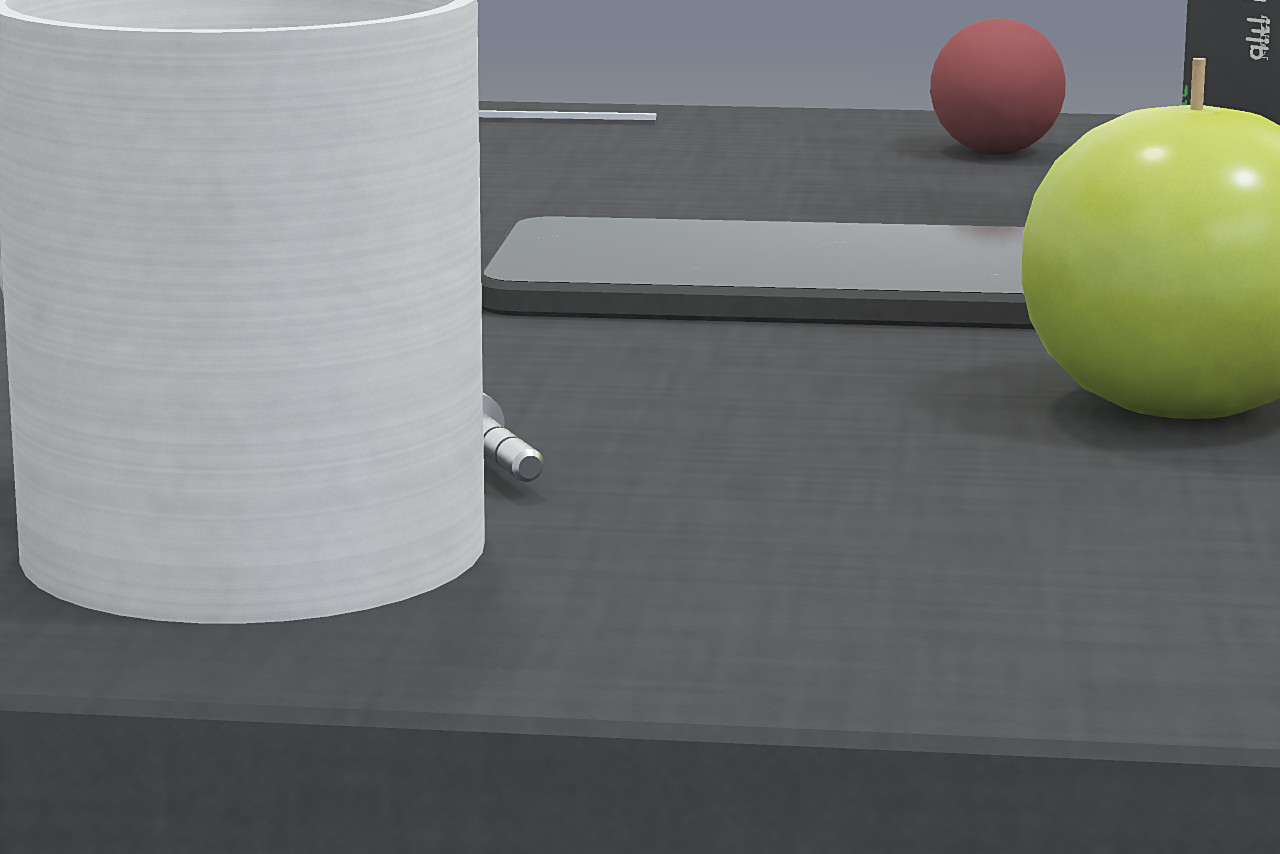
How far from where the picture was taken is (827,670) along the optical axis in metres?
0.464

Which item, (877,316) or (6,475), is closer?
(6,475)

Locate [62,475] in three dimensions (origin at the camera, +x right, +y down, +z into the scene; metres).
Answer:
(-0.095, 0.008, 0.489)

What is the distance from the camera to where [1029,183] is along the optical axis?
836mm

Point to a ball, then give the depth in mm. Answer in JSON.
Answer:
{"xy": [998, 86], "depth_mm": 855}

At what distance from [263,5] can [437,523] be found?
10.5 centimetres

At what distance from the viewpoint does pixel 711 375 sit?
0.635 meters

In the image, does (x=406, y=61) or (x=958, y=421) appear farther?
(x=958, y=421)

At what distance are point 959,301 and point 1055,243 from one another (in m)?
0.089

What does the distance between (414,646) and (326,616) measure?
0.069 ft

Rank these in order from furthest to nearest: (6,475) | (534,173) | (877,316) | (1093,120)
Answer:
(1093,120) → (534,173) → (877,316) → (6,475)

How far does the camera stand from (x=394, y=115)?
0.474m

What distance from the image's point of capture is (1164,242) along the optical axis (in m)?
0.570

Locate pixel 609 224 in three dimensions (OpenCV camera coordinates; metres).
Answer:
(-0.008, -0.051, 0.744)

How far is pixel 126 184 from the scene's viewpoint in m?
0.467

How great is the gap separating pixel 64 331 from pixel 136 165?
3.3 centimetres

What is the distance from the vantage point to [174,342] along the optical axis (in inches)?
18.59

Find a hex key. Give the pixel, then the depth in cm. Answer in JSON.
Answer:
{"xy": [568, 117], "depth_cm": 92.6}

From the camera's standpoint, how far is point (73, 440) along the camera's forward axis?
0.485 meters
